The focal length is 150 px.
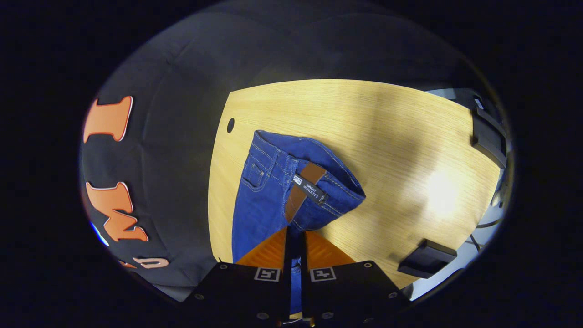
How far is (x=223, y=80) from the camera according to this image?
1.356ft

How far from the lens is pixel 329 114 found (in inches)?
7.36

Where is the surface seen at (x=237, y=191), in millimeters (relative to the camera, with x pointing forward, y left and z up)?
(365, 146, -72)

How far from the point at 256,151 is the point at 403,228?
0.285 m

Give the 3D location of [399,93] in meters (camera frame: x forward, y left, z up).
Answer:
(0.116, -0.127, 0.101)

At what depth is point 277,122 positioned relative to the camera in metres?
0.263

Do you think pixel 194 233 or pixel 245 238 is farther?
pixel 194 233

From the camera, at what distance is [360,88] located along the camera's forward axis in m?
0.153

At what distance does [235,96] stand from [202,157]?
0.296 metres

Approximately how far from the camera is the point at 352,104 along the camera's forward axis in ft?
0.533

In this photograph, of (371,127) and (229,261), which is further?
(229,261)

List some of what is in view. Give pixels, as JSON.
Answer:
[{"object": "waist", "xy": [318, 191]}]

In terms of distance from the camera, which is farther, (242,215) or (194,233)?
(194,233)

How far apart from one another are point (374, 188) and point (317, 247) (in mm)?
98

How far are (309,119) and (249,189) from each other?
20.0cm

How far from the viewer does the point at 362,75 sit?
52.3 cm

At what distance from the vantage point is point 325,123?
0.192 m

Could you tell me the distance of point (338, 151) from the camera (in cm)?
17.8
